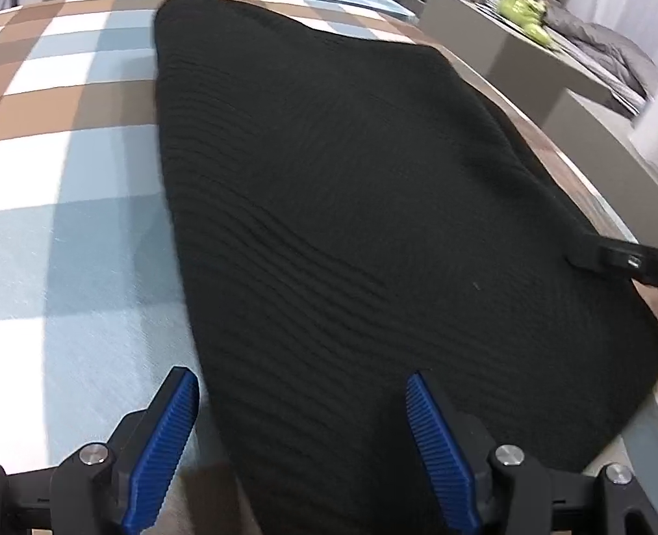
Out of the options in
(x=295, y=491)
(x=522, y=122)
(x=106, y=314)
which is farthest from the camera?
(x=522, y=122)

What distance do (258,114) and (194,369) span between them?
5.41 inches

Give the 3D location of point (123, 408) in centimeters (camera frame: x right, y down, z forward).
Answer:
(-8.4, 5.9, 14.3)

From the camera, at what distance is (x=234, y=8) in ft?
1.02

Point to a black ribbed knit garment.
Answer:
(365, 266)

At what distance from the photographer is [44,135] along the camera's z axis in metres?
0.22

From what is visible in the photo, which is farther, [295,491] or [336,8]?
[336,8]

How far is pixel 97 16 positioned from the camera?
37.8 centimetres

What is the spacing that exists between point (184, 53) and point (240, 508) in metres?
0.27

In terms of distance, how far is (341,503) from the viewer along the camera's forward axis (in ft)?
0.37

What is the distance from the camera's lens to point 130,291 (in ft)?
0.58

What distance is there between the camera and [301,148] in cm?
19.9

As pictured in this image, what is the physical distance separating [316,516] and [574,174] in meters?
0.46

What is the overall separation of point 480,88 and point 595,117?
18.4 cm

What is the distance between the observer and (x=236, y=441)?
0.382 ft

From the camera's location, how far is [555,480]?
6.6cm

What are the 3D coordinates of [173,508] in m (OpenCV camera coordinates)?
(-0.058, 0.093, 0.125)

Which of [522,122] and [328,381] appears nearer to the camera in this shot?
[328,381]
